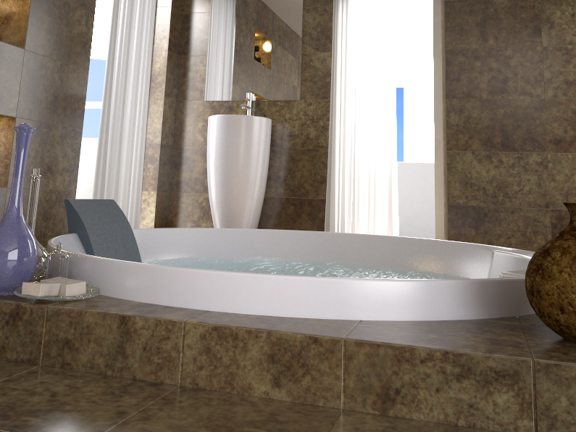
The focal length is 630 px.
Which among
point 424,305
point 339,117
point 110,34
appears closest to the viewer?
point 424,305

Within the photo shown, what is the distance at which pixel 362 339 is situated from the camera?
128 cm

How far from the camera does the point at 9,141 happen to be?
3183mm

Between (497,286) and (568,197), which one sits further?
(568,197)

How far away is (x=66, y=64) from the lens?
3509mm

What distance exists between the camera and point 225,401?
129 centimetres

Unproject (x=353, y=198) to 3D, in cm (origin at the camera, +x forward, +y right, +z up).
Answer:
(446, 45, 12)

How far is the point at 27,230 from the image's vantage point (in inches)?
62.2

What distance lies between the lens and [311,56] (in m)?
4.56

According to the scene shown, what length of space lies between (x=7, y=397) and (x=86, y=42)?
9.37ft

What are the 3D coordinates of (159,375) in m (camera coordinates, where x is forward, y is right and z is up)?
(1.39, -0.26, -0.32)

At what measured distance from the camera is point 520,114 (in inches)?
164

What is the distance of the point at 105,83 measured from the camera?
3.85m

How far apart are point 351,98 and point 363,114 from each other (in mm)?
140

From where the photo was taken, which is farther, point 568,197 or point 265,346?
point 568,197

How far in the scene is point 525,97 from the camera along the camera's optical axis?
13.7ft

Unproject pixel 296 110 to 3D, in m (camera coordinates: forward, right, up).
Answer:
(4.61, 0.07, 0.77)

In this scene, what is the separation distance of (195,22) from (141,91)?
0.92 meters

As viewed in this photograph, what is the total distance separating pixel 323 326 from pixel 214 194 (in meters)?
3.09

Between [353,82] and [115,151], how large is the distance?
67.8 inches

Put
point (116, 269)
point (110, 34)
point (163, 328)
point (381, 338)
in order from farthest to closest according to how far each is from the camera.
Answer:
point (110, 34)
point (116, 269)
point (163, 328)
point (381, 338)

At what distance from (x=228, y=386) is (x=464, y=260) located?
1.67 m

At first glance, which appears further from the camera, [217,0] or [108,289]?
[217,0]
